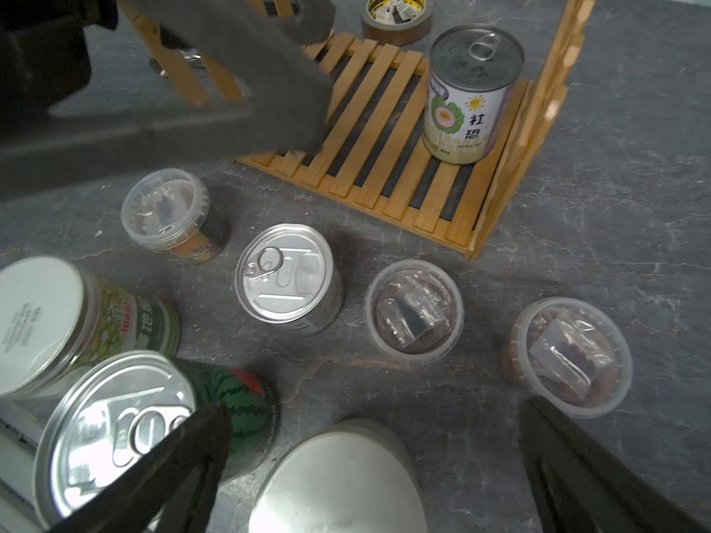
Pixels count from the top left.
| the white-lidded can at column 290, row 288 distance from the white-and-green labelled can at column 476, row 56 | 23 centimetres |
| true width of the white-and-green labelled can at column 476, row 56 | 7 centimetres |
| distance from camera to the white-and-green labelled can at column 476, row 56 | 26 centimetres |
